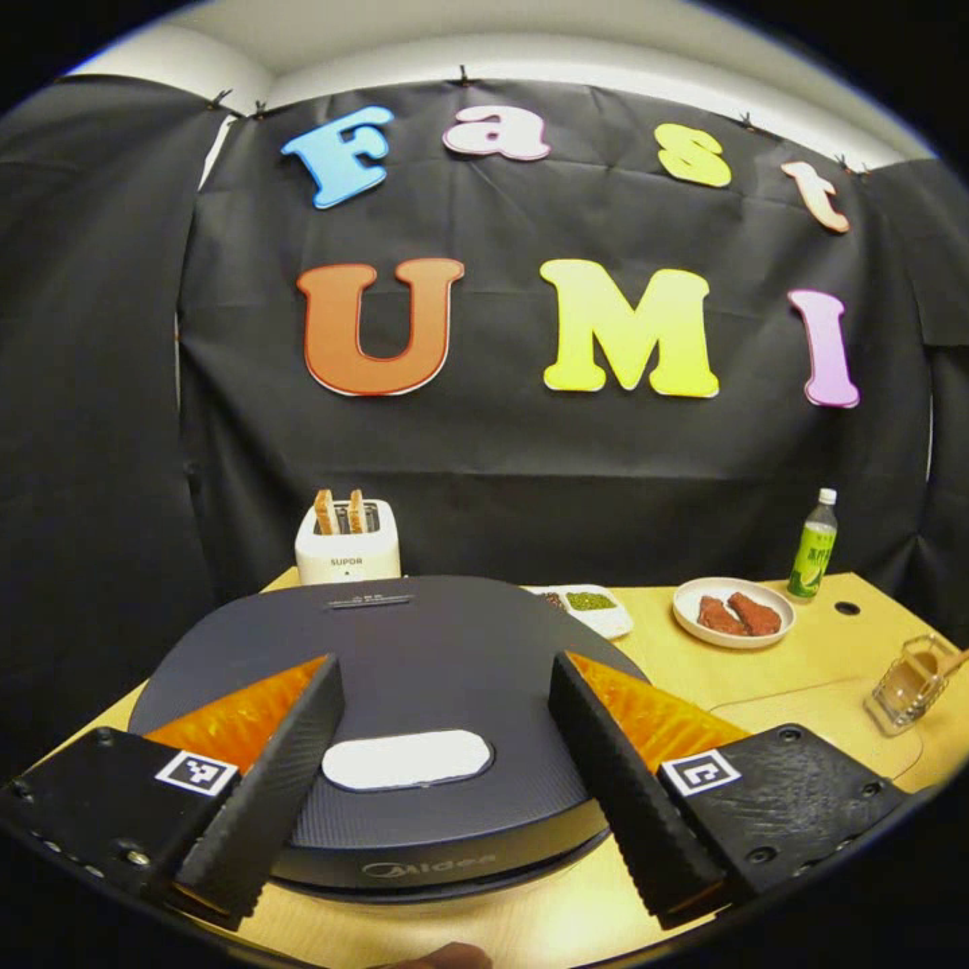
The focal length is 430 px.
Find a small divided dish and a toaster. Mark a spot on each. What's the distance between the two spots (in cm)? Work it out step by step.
Small divided dish: at (591, 603), depth ≈ 59.4 cm
Toaster: at (346, 541), depth ≈ 46.1 cm
Gap in the image plane ≈ 34.6 cm
Depth gap = 59.4 - 46.1 = 13.3 cm
Total distance = √(gap in the image plane² + depth gap²) = √(34.6² + 13.3²) = 37.1 cm
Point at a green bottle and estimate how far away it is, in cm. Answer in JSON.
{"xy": [813, 544], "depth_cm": 50.9}
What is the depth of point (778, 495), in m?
0.727
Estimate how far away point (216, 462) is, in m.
0.790
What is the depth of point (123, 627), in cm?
61.8
